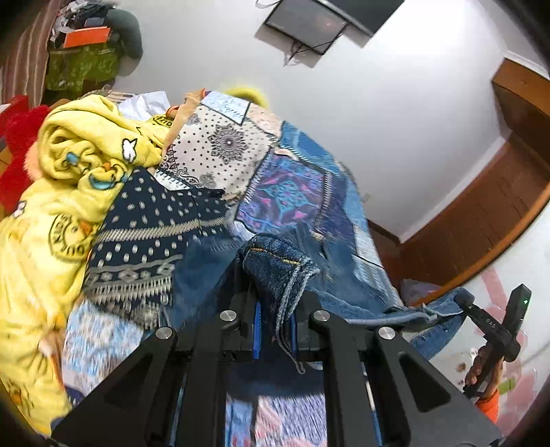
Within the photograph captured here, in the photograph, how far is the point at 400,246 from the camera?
2.127 m

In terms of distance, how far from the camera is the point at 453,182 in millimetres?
1634

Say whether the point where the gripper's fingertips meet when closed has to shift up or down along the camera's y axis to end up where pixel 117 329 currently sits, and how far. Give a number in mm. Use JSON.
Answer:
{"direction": "down", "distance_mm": 108}

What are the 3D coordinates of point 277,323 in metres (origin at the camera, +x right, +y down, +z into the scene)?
(0.001, 0.043, 0.084)

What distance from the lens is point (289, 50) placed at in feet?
3.133

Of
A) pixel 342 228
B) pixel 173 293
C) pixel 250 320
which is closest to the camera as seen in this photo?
pixel 250 320

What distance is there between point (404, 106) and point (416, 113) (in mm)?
130

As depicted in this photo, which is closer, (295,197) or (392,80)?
(295,197)

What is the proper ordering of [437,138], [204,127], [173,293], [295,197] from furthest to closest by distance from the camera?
[437,138]
[295,197]
[204,127]
[173,293]

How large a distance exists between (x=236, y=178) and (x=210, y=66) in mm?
1062

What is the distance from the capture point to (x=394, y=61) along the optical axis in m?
0.926

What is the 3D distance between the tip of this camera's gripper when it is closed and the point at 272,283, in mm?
40

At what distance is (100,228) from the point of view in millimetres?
231

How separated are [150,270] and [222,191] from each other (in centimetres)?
25.1

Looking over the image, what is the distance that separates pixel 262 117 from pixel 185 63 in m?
0.951

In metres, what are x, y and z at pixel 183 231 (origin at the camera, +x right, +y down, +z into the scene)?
(-0.153, 0.014, 0.325)

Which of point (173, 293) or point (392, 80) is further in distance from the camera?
point (392, 80)

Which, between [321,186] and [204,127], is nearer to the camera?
[204,127]

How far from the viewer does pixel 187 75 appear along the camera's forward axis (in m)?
1.030

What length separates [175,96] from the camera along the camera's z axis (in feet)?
3.699

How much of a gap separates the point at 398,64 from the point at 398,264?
1889mm

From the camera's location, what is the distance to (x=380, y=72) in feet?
3.305

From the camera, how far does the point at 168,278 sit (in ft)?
0.876

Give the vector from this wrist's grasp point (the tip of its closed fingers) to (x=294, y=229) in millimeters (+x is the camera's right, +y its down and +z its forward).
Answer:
(37, -23, 293)

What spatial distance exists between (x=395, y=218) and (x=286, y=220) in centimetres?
198.3

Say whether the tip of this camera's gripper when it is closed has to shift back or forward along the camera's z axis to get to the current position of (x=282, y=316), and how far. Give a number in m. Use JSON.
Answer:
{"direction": "back", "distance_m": 0.047}

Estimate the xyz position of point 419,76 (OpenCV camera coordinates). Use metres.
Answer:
(1.027, -1.050, 0.964)
